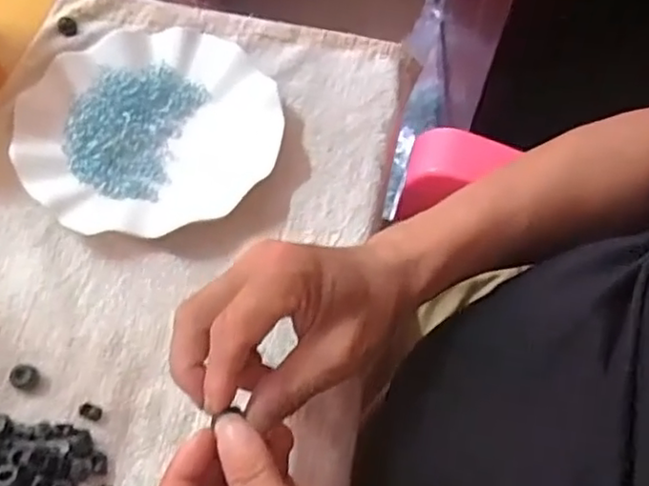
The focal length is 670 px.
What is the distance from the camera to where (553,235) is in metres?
0.401

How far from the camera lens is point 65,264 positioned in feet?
1.444

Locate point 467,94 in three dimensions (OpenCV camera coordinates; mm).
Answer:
(252, -262, 1176)

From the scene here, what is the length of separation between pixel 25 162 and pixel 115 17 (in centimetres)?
17.3

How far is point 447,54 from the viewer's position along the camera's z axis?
1.172 metres

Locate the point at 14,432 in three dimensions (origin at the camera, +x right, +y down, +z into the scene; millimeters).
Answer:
(-176, 108, 382)

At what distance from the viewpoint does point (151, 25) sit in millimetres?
555

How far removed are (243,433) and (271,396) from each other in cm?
2.5

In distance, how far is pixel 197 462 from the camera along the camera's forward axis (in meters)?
0.316

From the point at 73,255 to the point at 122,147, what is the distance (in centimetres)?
8.7

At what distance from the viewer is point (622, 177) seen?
414mm

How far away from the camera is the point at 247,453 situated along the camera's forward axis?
29.8 cm

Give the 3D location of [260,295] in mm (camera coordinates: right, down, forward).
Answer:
(-30, 25, 312)

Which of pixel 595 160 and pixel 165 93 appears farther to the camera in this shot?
pixel 165 93

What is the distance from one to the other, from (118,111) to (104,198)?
0.071m

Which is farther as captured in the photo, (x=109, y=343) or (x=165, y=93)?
(x=165, y=93)

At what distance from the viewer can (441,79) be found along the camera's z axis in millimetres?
1187

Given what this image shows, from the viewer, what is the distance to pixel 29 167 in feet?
1.478

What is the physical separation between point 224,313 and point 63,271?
0.175 meters

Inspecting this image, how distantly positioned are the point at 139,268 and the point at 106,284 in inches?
0.92

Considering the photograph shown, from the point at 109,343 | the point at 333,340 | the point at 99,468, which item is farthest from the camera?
the point at 109,343

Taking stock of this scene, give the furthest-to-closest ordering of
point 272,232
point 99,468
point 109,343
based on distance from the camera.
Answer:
point 272,232 > point 109,343 > point 99,468

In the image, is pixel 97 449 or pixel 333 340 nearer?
pixel 333 340
